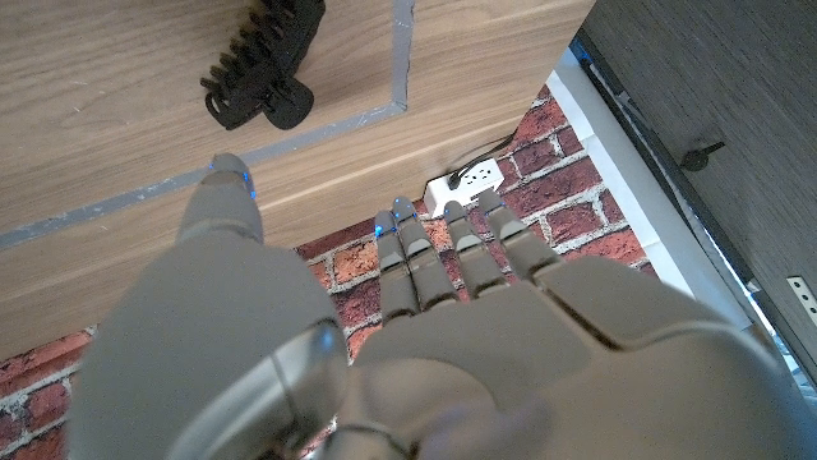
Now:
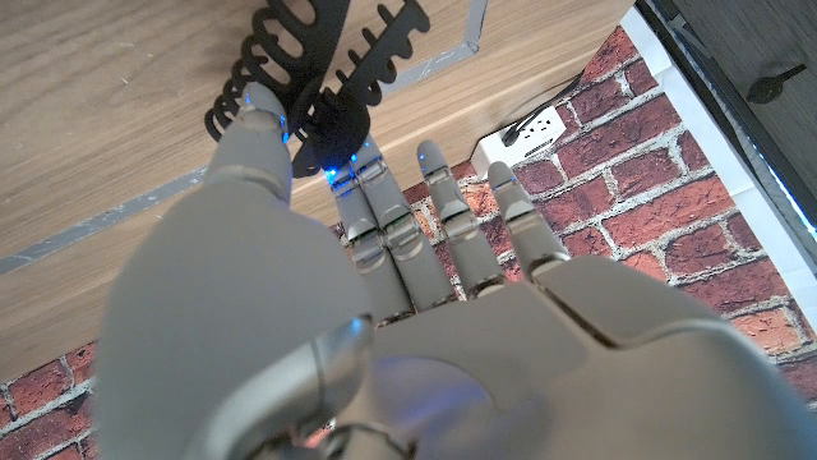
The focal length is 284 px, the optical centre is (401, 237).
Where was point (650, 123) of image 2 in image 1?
[577, 180]
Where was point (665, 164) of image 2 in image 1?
[590, 216]
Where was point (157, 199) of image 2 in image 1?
[103, 211]
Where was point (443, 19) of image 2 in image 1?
[369, 84]
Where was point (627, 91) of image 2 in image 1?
[559, 151]
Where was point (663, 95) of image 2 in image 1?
[587, 157]
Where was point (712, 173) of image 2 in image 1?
[627, 226]
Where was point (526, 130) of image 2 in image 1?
[469, 177]
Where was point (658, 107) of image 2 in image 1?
[583, 167]
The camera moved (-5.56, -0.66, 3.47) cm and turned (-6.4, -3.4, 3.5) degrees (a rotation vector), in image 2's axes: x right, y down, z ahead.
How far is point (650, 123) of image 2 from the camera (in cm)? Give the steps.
Same point in image 1: (577, 180)
Lens distortion: small, but non-square pixels can throw off triangulation
Estimated depth ≈ 48.3 cm
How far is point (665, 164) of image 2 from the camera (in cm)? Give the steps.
Same point in image 1: (590, 216)
Lens distortion: small
With the camera's turn undone = (590, 216) rotated by (6.4, 3.4, -3.5) degrees = (616, 169)
Parallax in x = 616 − 665 = -49 px
Pixels from centre = 616 − 401 = 215 px
Depth = (focal length × move right − pixels from centre × move ahead) / parallax = (284 × (-5.56) − 215 × 3.47) / (-49) = (-1579.04 − 746.05) / (-49) = -2325.09 / (-49) = 47.5 cm
